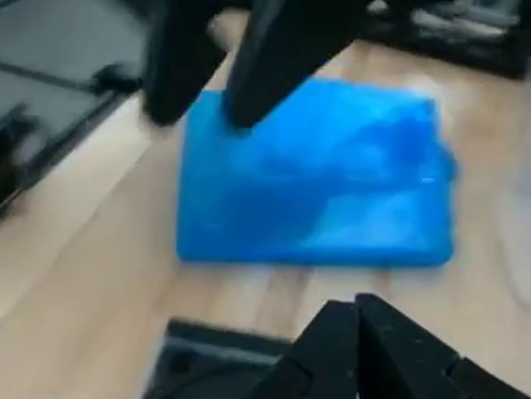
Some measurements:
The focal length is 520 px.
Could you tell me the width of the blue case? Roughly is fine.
About 19 cm

